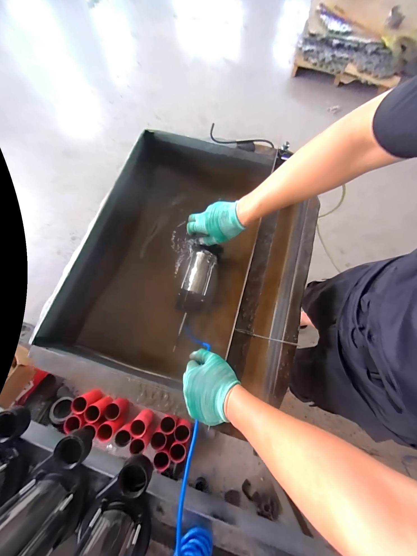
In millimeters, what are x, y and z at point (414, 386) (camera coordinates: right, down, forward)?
(226, 119, 225)

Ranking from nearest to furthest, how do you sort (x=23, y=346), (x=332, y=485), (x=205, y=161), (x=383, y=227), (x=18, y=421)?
(x=332, y=485) < (x=18, y=421) < (x=205, y=161) < (x=23, y=346) < (x=383, y=227)

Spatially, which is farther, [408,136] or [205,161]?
[205,161]

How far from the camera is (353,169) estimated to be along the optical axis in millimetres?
331

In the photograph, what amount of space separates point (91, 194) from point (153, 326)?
1.296 metres

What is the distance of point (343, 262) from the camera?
1.412m

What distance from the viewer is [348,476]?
0.184m

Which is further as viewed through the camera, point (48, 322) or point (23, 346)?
point (23, 346)

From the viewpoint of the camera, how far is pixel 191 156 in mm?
692

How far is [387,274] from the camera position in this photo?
35.2 cm

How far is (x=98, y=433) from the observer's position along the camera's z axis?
0.937 metres

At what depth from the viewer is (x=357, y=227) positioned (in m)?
1.399

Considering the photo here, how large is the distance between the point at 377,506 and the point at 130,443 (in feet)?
3.599

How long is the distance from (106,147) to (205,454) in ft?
6.985

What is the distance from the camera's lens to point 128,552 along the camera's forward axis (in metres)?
0.308

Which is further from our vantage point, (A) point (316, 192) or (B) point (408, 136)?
(A) point (316, 192)

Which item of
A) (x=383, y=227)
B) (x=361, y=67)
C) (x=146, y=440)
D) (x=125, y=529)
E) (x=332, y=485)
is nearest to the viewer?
(x=332, y=485)

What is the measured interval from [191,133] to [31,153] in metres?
1.204

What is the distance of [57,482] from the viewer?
0.360 m

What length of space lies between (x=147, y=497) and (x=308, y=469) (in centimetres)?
35.4

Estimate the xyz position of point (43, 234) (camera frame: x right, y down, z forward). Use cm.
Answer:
(-106.8, -27.9, 132.5)

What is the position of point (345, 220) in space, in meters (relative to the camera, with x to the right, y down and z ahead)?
(0.923, -0.384, 1.378)

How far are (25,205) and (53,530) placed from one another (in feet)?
5.345
